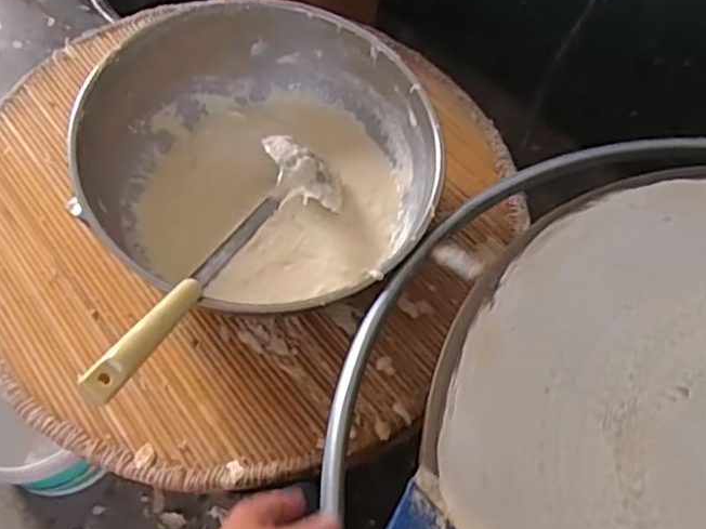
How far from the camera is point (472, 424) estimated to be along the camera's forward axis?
0.519 metres

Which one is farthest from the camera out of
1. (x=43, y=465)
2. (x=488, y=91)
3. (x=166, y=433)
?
(x=488, y=91)

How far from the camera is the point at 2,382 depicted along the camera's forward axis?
0.650 meters

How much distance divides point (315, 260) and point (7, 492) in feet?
2.165

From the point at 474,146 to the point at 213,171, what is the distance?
308mm

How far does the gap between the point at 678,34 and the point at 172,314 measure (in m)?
0.957

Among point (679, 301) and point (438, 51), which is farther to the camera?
point (438, 51)

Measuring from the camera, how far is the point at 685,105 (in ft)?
3.885

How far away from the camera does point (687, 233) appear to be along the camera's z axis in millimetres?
618

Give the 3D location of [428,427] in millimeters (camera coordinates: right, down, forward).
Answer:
(53, 118, 518)

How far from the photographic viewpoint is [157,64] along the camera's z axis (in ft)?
2.353

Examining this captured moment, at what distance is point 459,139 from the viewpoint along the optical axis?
825 mm

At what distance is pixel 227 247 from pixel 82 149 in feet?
0.579

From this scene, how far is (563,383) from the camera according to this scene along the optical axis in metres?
0.541

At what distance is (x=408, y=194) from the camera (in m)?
0.738

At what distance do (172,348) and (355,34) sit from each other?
0.380m

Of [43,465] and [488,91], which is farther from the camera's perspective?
[488,91]

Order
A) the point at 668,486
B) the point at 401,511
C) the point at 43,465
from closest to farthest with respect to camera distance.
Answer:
1. the point at 401,511
2. the point at 668,486
3. the point at 43,465

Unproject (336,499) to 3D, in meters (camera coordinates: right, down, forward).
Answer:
(-0.014, 0.173, 0.522)

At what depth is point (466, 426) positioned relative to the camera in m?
0.517

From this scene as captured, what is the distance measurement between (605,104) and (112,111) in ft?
3.041

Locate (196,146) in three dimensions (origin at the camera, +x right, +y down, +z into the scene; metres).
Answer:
(-0.175, -0.132, 0.756)

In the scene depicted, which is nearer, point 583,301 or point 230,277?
point 583,301
